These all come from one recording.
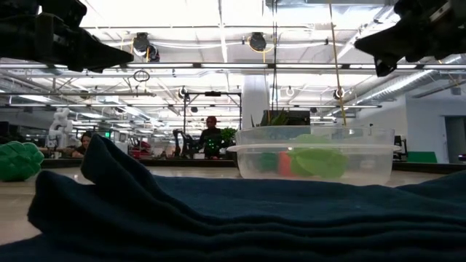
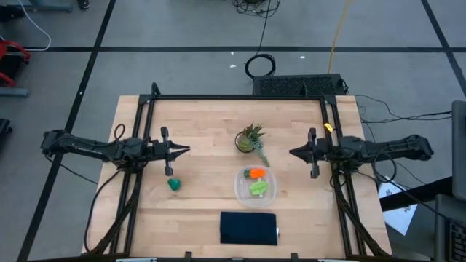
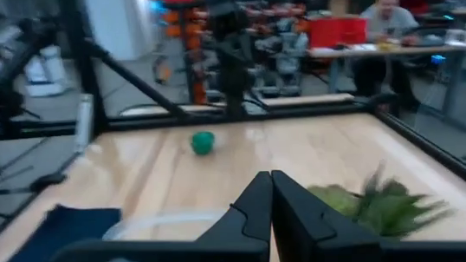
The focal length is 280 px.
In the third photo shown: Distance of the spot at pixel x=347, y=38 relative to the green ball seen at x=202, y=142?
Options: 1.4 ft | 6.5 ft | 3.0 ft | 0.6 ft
6.5 ft
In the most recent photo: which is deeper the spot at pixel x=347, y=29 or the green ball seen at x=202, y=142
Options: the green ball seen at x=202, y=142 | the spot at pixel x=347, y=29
the spot at pixel x=347, y=29
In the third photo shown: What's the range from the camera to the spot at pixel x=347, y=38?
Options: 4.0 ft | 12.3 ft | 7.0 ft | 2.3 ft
7.0 ft
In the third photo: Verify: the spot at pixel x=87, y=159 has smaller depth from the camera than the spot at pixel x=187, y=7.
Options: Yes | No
Yes
